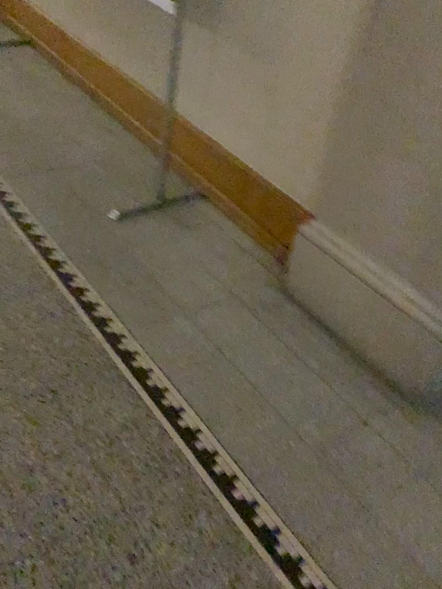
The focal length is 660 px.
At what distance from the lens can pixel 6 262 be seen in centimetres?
213

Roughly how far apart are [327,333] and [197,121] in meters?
1.06

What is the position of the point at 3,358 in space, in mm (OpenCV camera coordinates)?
(-597, 176, 1809)

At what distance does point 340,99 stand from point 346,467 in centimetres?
102

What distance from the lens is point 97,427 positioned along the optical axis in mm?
1680

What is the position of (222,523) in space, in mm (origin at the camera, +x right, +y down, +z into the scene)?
(2, 519, 1524)

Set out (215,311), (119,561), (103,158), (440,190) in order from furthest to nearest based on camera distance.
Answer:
(103,158) → (215,311) → (440,190) → (119,561)

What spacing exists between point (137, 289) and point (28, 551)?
0.92 meters

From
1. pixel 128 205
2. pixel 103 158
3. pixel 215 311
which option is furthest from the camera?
pixel 103 158

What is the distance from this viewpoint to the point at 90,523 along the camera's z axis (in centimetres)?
147

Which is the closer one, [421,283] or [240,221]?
[421,283]

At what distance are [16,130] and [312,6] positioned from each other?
4.83ft

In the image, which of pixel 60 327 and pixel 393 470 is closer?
pixel 393 470

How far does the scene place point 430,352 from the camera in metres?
1.86

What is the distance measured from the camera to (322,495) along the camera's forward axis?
1628 mm

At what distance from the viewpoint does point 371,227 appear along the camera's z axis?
6.21 ft

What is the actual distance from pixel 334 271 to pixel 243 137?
699 millimetres

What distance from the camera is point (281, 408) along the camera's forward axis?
6.00ft

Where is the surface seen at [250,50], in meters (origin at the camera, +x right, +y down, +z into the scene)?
(0.10, -0.85, 2.26)

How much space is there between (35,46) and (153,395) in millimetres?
2607

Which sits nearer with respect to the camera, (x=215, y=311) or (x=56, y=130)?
(x=215, y=311)

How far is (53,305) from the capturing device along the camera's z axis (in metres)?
2.01

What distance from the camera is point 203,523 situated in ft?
4.98
